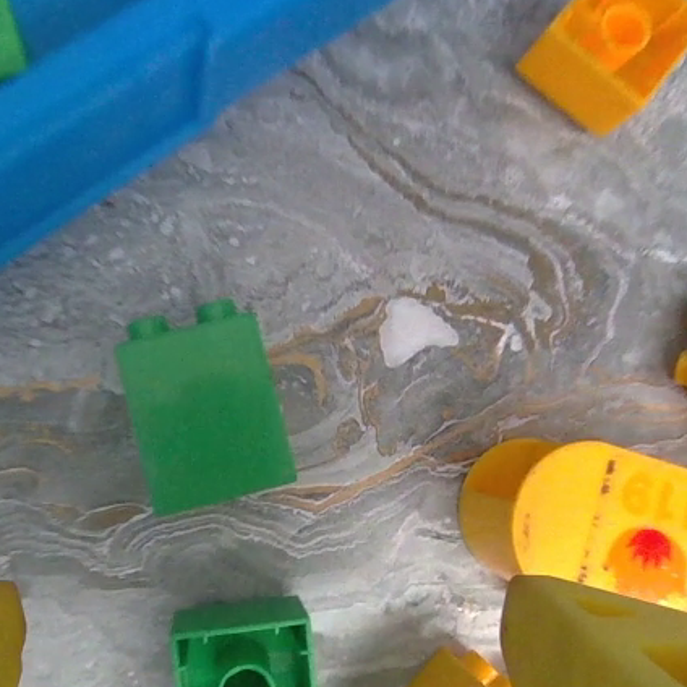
- The green lego at (208, 423) needs to end up where the blue tray at (136, 65) is; how far left/right, up/down and forward/back should it go by the camera's axes? Report lengths in meters. No need to be exact.
= 0.01 to the left, then 0.07 up, then 0.02 back
- Does the width of the green lego at (208, 423) fall short of 0.07 m? Yes or no?
= yes
